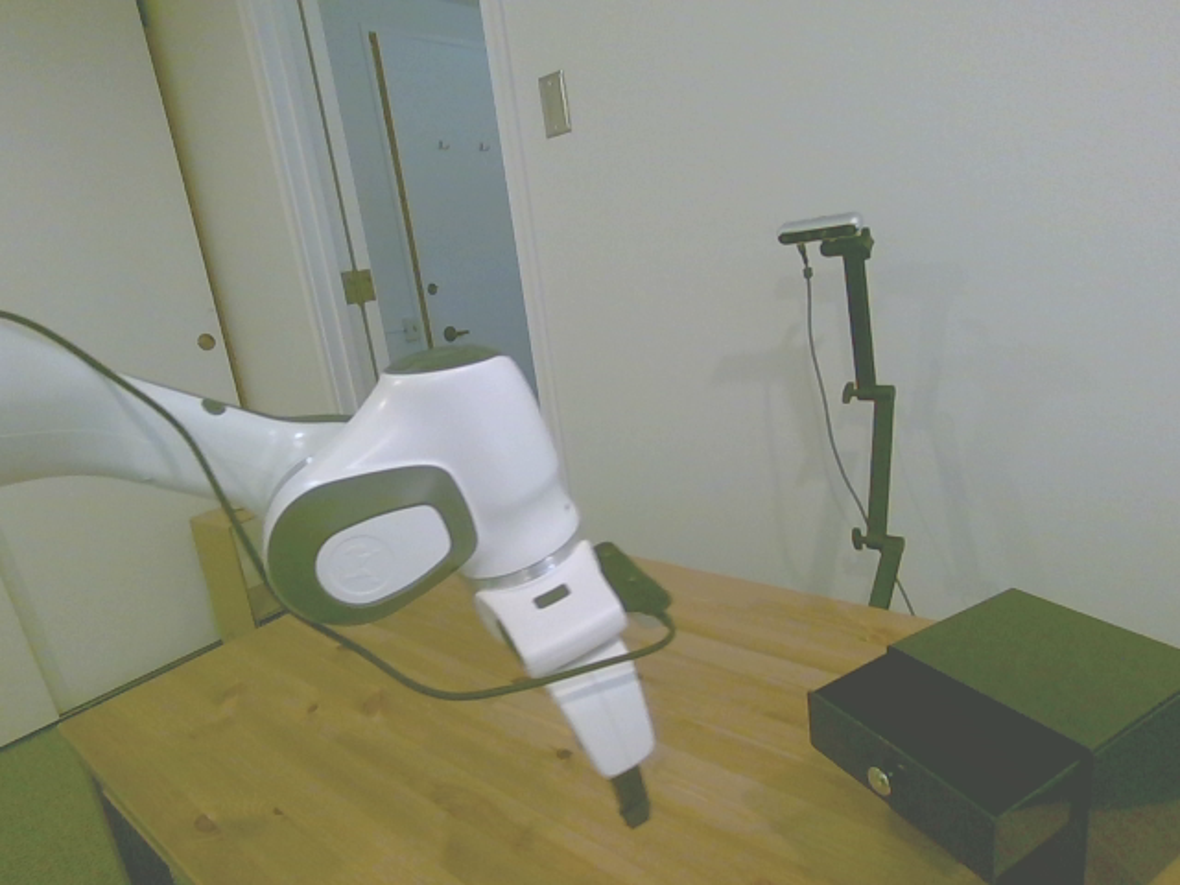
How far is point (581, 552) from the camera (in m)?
0.452
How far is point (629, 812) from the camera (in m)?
0.494
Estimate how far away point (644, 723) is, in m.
0.419
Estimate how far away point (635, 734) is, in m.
0.417
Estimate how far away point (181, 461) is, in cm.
44.3
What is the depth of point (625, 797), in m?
0.486
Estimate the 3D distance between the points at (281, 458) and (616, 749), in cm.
27.6
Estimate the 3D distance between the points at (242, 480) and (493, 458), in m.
0.179
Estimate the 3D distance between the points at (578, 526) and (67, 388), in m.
0.290
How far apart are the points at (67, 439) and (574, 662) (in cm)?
30.2
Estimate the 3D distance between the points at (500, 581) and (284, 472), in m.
0.145
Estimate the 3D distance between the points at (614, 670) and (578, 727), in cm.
3.7
